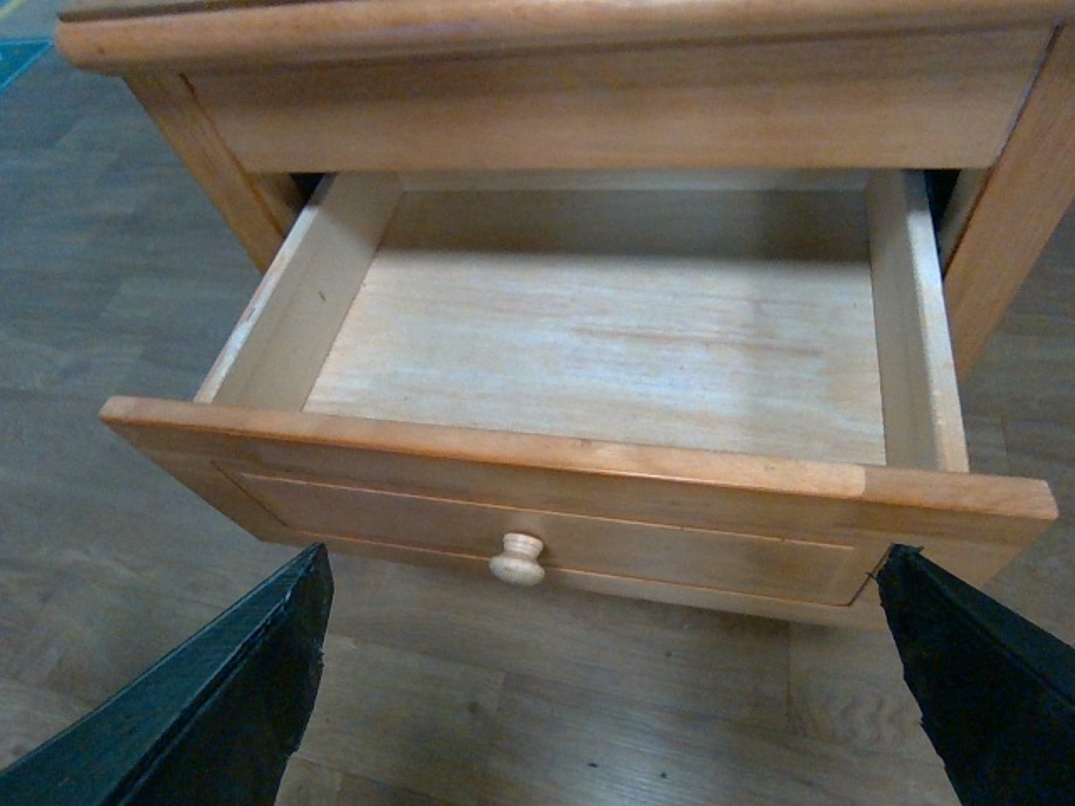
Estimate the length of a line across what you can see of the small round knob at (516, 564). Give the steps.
Actual span ~ 2.2 cm
Edge pixels: (516, 533), (516, 583)
Span in pixels = 583 - 533 = 50 px
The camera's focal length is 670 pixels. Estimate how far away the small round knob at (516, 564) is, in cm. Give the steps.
Distance from the camera = focal length * actual span / span in pixels = 670 * 2.2 / 50 = 29.5 cm
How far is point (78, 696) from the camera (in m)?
0.665
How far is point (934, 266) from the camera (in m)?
0.304
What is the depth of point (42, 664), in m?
0.691
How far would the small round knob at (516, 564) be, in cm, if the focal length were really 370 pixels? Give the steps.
Distance from the camera = focal length * actual span / span in pixels = 370 * 2.2 / 50 = 16.3 cm
